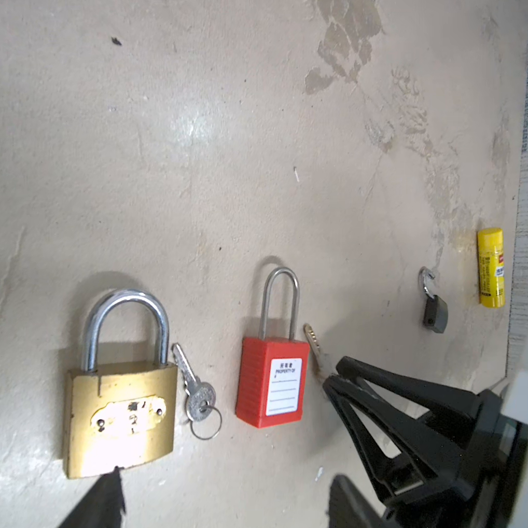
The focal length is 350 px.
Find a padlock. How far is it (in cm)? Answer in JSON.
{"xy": [119, 397], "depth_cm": 14.4}
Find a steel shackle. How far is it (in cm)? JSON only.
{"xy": [119, 297], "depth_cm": 14.7}
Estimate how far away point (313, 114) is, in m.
0.234
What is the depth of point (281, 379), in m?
0.201
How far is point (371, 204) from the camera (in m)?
0.287
